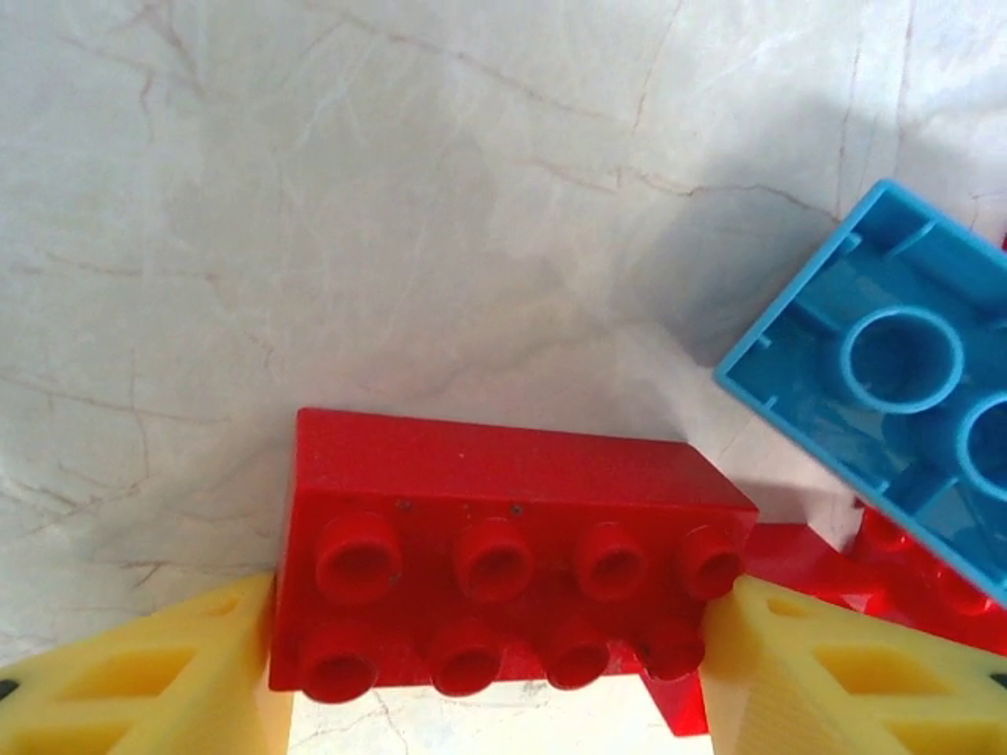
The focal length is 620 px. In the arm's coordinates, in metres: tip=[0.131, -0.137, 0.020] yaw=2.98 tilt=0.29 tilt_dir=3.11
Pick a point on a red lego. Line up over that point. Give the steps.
Red lego: at (504, 527)
Spot straight below the gripper: (499, 613)
Error right in the image ≈ -0.002 m
Error up in the image ≈ 0.025 m
Image right, in the arm's axes = (cos(yaw), sin(yaw)) = (cos(2.98), sin(2.98)) = (-0.987, 0.161)
Image up, in the arm's axes = (-sin(yaw), cos(yaw)) = (-0.161, -0.987)
Move = error right × image right + error up × image up = -0.002 × (-0.987, 0.161) + 0.025 × (-0.161, -0.987) = (-0.002, -0.025) m
Goal = tip + move = (0.131, -0.137) + (-0.002, -0.025) = (0.129, -0.162) m
Distance to move = √((-0.002)² + (-0.025)²) = 0.025 m
Lined up before moving (within 0.02 m)? 0.025 ≥ 0.02, so no
